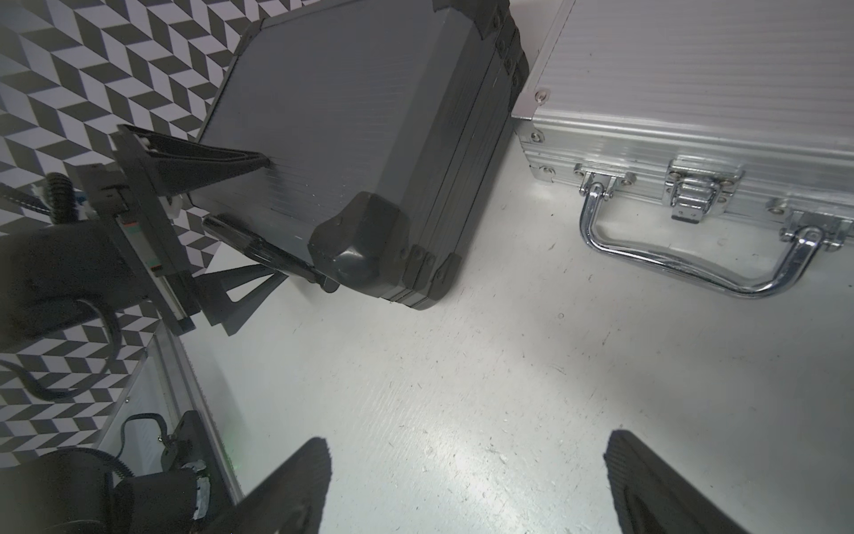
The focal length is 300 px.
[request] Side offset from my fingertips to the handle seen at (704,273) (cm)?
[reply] 13.9 cm right.
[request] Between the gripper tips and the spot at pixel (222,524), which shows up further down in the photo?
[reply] The spot at pixel (222,524).
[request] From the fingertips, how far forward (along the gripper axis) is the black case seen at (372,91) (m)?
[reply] Approximately 0.162 m.
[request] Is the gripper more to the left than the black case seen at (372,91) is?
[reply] No.
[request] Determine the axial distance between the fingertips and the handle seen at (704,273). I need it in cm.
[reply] Approximately 8.4 cm.
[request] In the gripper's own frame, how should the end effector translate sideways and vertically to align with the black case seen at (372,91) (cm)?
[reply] 4.8 cm left, then 9.9 cm up.
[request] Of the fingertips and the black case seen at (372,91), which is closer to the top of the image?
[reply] The black case seen at (372,91).
